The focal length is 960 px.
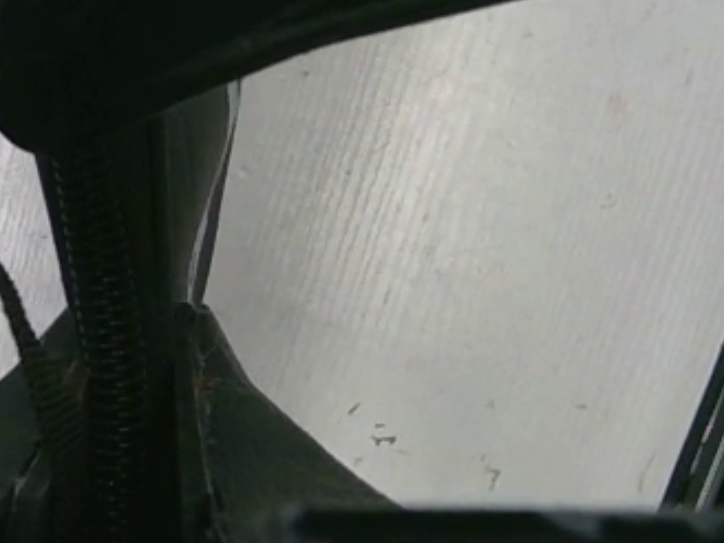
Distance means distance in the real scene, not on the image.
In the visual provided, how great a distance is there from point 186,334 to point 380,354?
0.229m

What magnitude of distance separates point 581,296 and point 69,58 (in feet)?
0.985

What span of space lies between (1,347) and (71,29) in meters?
0.267

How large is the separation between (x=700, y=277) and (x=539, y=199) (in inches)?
2.62

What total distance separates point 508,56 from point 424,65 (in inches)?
1.12

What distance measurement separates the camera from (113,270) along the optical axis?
0.105 meters

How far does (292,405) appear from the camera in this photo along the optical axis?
34.4cm

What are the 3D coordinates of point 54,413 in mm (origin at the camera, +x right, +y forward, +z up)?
(-31, 93, -14)

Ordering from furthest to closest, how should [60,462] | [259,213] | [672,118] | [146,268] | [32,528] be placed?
[672,118], [259,213], [146,268], [60,462], [32,528]

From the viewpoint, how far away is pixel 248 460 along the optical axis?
0.086m

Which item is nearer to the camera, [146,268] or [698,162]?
[146,268]

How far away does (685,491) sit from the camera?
38.8 centimetres

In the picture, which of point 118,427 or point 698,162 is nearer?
point 118,427

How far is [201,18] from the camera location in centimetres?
7.6

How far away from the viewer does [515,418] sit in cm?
36.4

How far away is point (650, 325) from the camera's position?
1.202 feet

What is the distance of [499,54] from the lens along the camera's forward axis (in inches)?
12.97

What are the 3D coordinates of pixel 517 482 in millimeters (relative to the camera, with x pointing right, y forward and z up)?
(54, 371, -76)

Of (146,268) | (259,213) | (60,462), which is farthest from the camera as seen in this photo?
(259,213)

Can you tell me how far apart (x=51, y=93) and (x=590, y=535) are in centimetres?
5.9

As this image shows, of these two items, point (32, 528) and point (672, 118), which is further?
point (672, 118)

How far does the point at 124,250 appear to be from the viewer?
106 mm

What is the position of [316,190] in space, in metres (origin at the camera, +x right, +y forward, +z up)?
(-0.016, 0.327, 0.027)
